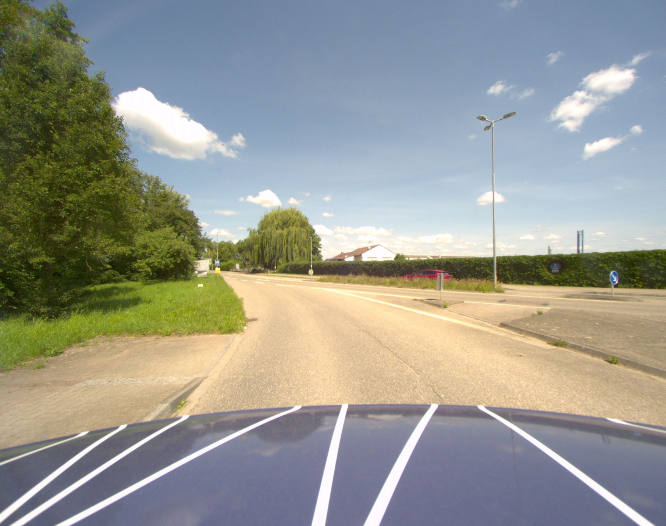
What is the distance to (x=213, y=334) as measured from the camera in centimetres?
681

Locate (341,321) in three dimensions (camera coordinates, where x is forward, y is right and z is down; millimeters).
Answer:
(8647, 289, 1940)

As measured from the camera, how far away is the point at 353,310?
1070 cm

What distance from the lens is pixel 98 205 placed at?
9.70m

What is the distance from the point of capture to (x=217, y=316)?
9.14 meters

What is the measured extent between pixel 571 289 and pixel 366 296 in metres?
16.1

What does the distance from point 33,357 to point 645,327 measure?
13.2 meters

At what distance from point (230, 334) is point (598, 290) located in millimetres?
23862

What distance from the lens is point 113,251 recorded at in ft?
33.6

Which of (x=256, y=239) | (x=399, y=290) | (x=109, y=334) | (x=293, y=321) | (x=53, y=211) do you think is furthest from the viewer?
(x=256, y=239)

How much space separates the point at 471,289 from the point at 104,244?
56.7 feet

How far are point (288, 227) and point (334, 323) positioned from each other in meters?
57.1

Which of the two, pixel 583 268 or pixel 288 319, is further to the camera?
pixel 583 268

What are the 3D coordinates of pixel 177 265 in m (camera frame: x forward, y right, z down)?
(32.83, -18.55, 0.29)

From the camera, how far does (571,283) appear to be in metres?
18.7

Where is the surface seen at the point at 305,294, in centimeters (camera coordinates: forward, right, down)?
(1668, -171, 199)

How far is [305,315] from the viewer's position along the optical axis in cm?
980

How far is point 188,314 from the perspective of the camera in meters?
9.08

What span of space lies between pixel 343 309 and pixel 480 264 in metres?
18.1

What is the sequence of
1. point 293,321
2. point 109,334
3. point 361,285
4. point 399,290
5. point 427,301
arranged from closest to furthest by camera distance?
point 109,334, point 293,321, point 427,301, point 399,290, point 361,285

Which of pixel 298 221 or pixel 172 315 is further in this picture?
pixel 298 221

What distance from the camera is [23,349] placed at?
16.6ft

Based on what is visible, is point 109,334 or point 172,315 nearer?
point 109,334
